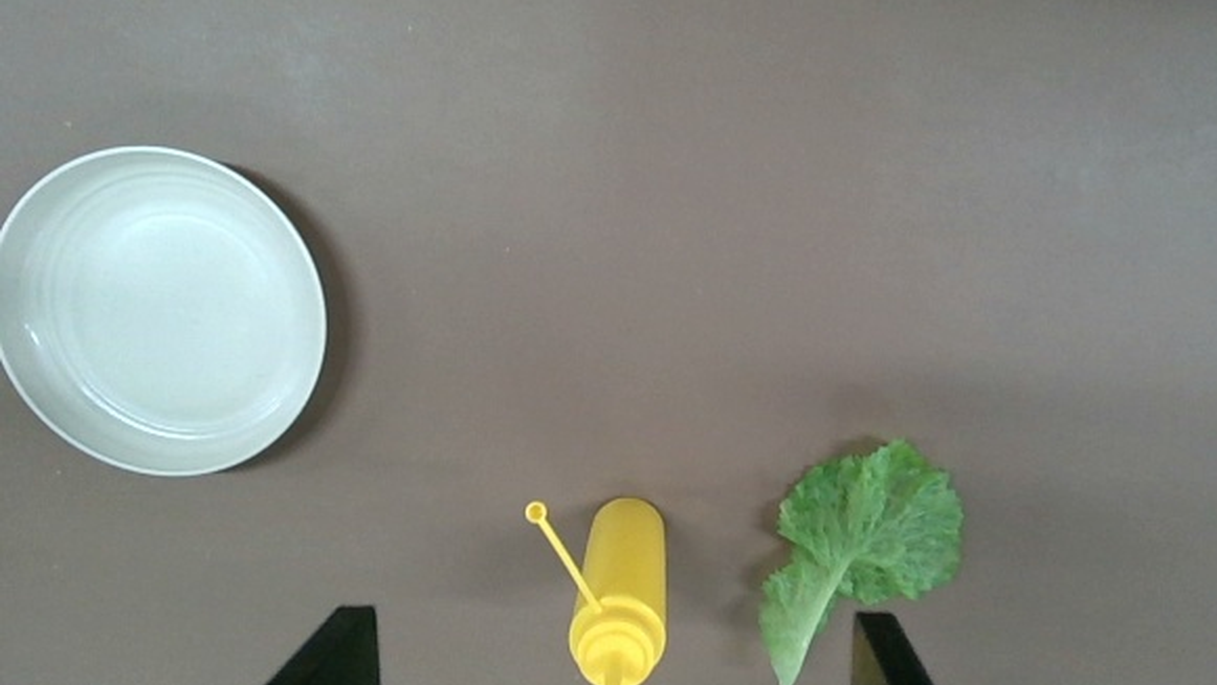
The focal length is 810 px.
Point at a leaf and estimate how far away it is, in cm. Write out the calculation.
Position in the image: (872, 524)
Edges: (763, 603), (947, 479)
Size in pixels = sqrt((947 - 763)**2 + (603 - 479)**2) = 222 px
Physical size ~ 14.2 cm
Distance = focal length * physical size / size in pixels = 810 * 14.2 / 222 = 51.8 cm
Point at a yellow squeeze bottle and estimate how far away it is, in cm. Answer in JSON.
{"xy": [616, 635], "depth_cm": 38.1}
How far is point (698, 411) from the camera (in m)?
0.52
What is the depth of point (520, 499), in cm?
52.6
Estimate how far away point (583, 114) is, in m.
0.49
